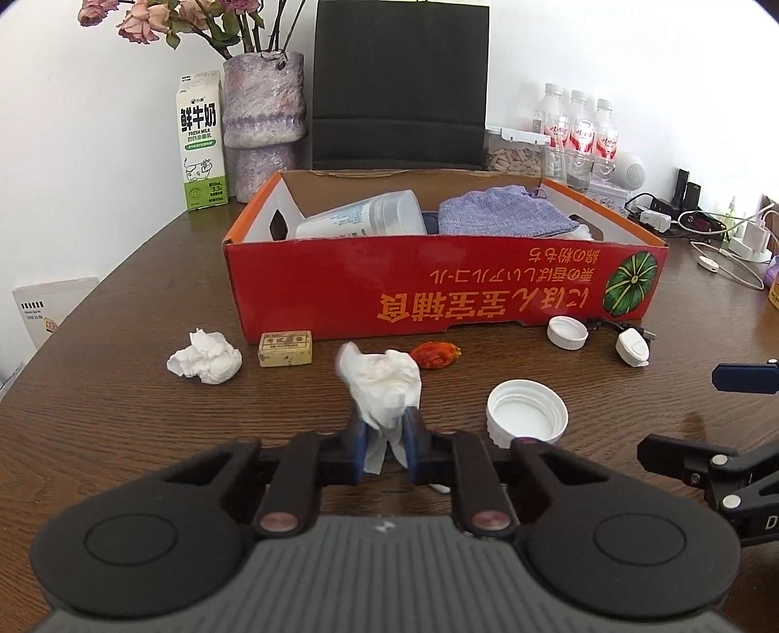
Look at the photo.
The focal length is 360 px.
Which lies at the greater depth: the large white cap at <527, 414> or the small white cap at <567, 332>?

small white cap

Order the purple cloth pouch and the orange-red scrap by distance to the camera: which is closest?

orange-red scrap

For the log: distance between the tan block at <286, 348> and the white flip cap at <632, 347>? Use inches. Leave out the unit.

9.1

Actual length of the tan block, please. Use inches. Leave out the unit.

1.3

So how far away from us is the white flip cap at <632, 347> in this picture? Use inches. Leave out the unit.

8.3

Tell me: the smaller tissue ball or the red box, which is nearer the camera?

smaller tissue ball

